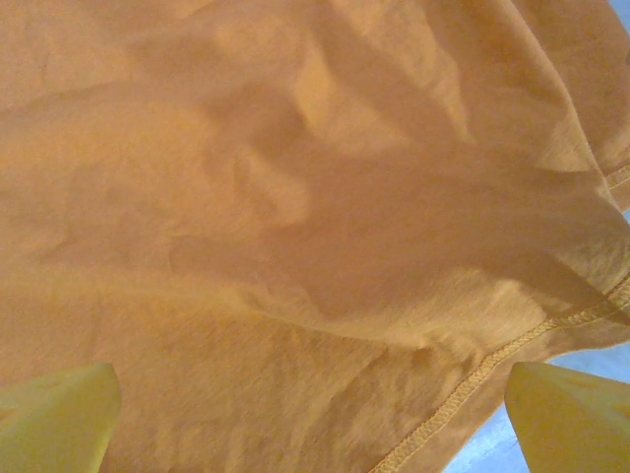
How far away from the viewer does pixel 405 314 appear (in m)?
0.190

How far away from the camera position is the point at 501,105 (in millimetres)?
230

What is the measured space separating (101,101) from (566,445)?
0.252m

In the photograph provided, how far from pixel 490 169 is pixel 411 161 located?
0.147ft

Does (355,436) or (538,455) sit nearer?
(538,455)

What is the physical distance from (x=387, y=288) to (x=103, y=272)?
0.464 feet

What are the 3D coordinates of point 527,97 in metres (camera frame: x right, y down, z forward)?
(0.131, -0.085, 0.231)

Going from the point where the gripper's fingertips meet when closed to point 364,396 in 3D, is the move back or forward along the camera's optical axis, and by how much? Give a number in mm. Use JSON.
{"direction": "forward", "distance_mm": 87}

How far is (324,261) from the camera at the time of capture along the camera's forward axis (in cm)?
19.7

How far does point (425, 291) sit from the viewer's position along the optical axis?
0.194m

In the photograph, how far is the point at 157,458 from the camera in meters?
0.168

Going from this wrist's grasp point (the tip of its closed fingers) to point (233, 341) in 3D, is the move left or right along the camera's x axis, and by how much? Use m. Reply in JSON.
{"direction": "left", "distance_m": 0.037}

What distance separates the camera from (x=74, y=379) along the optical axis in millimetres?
81

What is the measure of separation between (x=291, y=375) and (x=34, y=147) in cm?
18.4

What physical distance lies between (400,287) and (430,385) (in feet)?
0.158

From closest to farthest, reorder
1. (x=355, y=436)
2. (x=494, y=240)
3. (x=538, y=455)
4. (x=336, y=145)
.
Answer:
1. (x=538, y=455)
2. (x=355, y=436)
3. (x=494, y=240)
4. (x=336, y=145)

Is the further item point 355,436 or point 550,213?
point 550,213

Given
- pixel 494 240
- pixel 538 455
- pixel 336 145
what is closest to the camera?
pixel 538 455

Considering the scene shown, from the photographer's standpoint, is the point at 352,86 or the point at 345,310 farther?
the point at 352,86

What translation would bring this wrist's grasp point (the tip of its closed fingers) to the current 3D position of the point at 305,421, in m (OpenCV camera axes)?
(-0.003, 0.048, 0.082)

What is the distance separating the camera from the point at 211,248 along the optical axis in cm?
19.6

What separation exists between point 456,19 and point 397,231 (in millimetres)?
153

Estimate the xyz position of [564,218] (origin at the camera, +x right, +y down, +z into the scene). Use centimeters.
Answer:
(13.0, -1.0, 19.5)

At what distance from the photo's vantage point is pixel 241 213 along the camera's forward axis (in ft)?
0.664

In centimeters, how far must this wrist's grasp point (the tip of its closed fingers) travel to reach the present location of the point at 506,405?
4.9

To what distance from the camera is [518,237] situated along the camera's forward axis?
0.192 metres

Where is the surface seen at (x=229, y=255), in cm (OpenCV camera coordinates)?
(-4.0, 0.9, 19.5)
